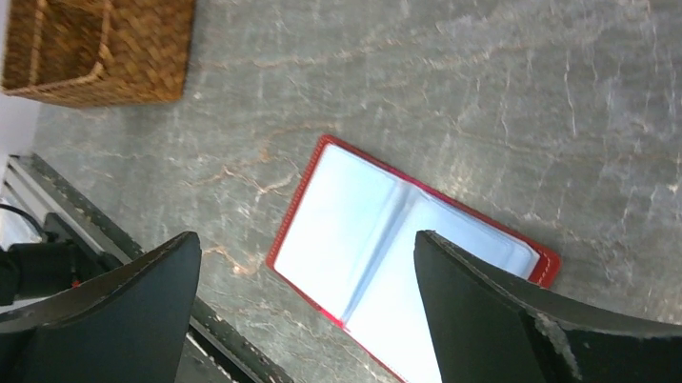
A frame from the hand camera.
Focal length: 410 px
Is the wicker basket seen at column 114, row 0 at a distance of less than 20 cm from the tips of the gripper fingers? no
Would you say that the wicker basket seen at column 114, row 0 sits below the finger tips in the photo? no
